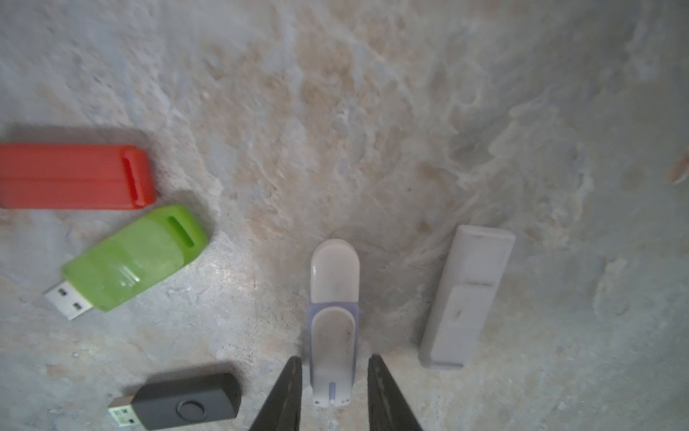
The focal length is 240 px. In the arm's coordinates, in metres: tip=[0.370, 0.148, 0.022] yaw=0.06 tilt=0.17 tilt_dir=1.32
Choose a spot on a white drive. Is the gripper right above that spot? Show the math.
White drive: at (333, 318)
Going straight down, the gripper lands at: (335, 366)
Error right in the image ~ -0.001 m
Error up in the image ~ 0.024 m
Image right, in the arm's axes = (cos(yaw), sin(yaw)) = (cos(0.06), sin(0.06)) = (0.998, 0.060)
Image up, in the arm's axes = (-sin(yaw), cos(yaw)) = (-0.060, 0.998)
Move = error right * image right + error up * image up = -0.001 * (0.998, 0.060) + 0.024 * (-0.060, 0.998) = (-0.002, 0.024) m
Goal = tip + move = (0.370, 0.148) + (-0.002, 0.024) = (0.368, 0.172) m
Length of the move = sqrt((-0.002)**2 + 0.024**2) = 0.024 m
Lined up (within 0.02 m)? 0.024 >= 0.02, so no
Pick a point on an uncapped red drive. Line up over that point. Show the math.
Uncapped red drive: at (74, 175)
Going straight down, the gripper lands at: (335, 366)
Error right in the image ~ -0.073 m
Error up in the image ~ 0.070 m
Image right, in the arm's axes = (cos(yaw), sin(yaw)) = (cos(0.06), sin(0.06)) = (0.998, 0.060)
Image up, in the arm's axes = (-sin(yaw), cos(yaw)) = (-0.060, 0.998)
Move = error right * image right + error up * image up = -0.073 * (0.998, 0.060) + 0.070 * (-0.060, 0.998) = (-0.077, 0.065) m
Goal = tip + move = (0.370, 0.148) + (-0.077, 0.065) = (0.293, 0.213) m
Length of the move = sqrt((-0.077)**2 + 0.065**2) = 0.101 m
Lined up before moving (within 0.02 m)? 0.101 >= 0.02, so no
